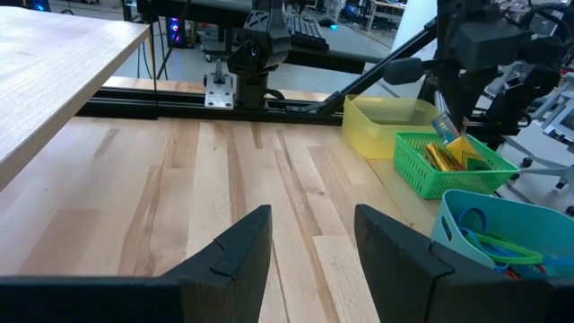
### Looking at this photo, what's the depth of the green basket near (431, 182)?
a) 772 millimeters
b) 3050 millimeters
c) 1534 millimeters
d) 388 millimeters
d

### Left/right offset of the green basket with respect to the end effector?
a) 180 millimeters right
b) 180 millimeters left
a

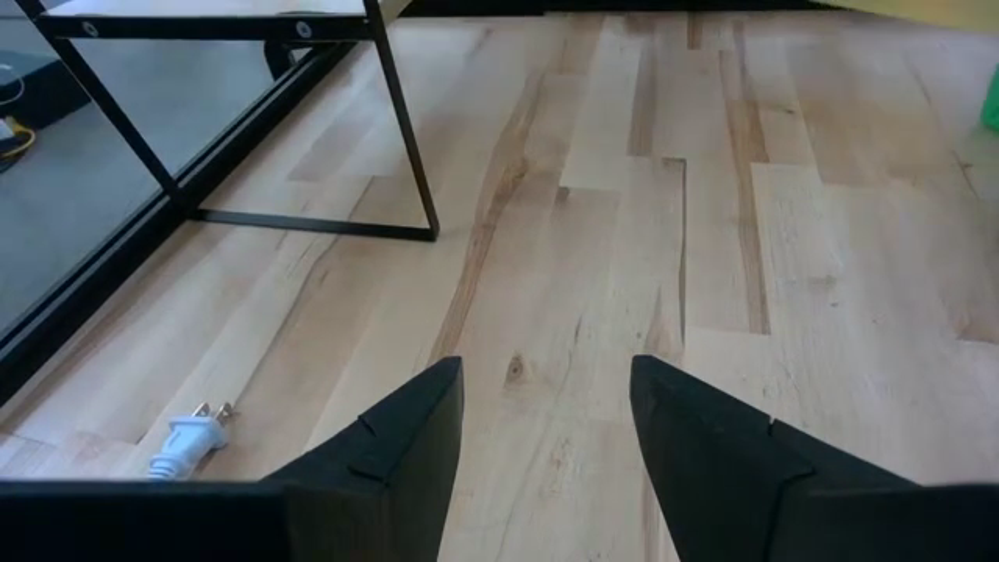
### Looking at this photo, what's the depth of the white plug near (199, 436)?
a) 353 millimeters
b) 234 millimeters
b

### Left/right offset of the white plug near (199, 436) with respect to the end effector?
a) 153 millimeters right
b) 153 millimeters left
b

